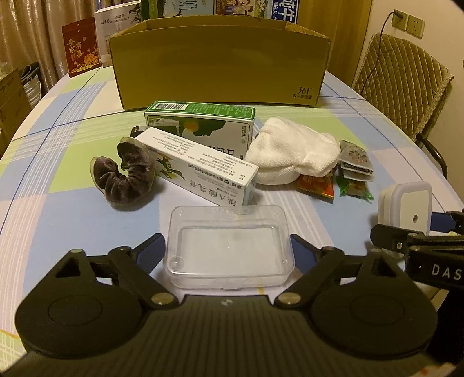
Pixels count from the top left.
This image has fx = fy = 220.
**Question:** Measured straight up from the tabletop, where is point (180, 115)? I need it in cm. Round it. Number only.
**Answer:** 5

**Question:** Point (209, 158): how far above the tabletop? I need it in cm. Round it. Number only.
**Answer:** 4

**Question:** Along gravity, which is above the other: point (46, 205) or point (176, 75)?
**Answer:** point (176, 75)

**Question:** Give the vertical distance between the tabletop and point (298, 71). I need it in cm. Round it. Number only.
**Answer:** 6

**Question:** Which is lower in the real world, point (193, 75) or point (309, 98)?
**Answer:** point (309, 98)

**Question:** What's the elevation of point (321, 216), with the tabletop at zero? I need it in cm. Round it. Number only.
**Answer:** 0

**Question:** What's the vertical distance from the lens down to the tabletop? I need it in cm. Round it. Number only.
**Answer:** 16

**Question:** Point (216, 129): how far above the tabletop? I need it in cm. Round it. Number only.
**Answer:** 4

